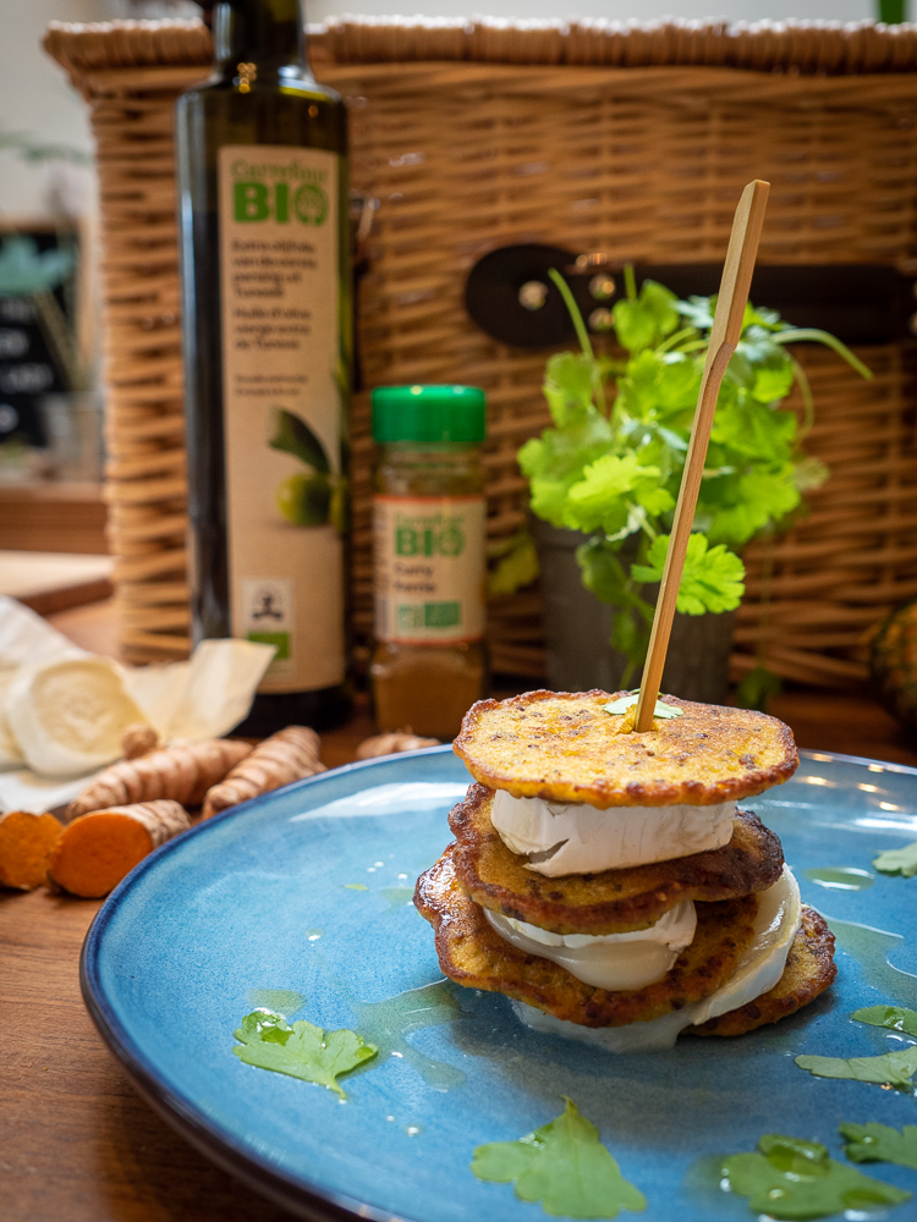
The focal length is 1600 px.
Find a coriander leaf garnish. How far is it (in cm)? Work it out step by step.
Pixel: (300, 1049)
Opposite edges: (235, 1034), (371, 1060)
Span in the image = sqrt((371 - 235)^2 + (1060 - 1034)^2) = 138 px
Physical span ≈ 2.5 cm
Distance from the camera = focal length * physical span / span in the image = 1600 * 2.5 / 138 = 29.0 cm
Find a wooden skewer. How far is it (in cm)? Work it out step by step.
Pixel: (703, 423)
Opposite edges: (640, 731), (757, 179)
Span in the image = sqrt((757 - 640)^2 + (731 - 179)^2) = 564 px
Physical span ≈ 11.1 cm
Distance from the camera = focal length * physical span / span in the image = 1600 * 11.1 / 564 = 31.5 cm
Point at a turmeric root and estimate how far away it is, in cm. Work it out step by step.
Pixel: (163, 775)
Opposite edges: (67, 807), (251, 748)
Span in the image = sqrt((251 - 67)^2 + (807 - 748)^2) = 193 px
Physical span ≈ 5.3 cm
Distance from the camera = focal length * physical span / span in the image = 1600 * 5.3 / 193 = 43.9 cm
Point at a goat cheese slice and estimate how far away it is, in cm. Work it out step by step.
Pixel: (605, 834)
Opposite edges: (498, 834), (730, 834)
Span in the image = 730 - 498 = 232 px
Physical span ≈ 4.5 cm
Distance from the camera = focal length * physical span / span in the image = 1600 * 4.5 / 232 = 31.0 cm
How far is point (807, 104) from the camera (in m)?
0.522
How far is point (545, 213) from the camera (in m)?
0.531
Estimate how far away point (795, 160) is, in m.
0.528
